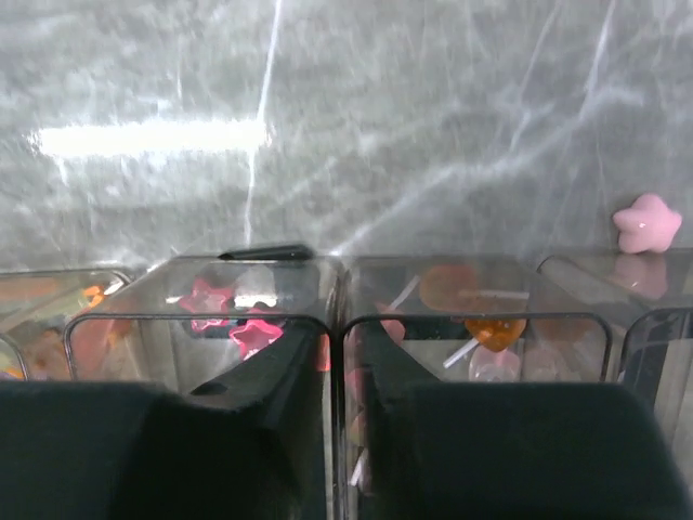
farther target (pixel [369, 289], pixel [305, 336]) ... Pixel [369, 289].
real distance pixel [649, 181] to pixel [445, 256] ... 8.4 cm.
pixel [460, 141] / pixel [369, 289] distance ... 6.7 cm.
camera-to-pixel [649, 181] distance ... 16.6 cm.
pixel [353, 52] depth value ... 15.4 cm.
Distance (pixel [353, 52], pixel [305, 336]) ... 10.6 cm.
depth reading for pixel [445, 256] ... 17.5 cm.
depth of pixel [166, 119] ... 16.1 cm.
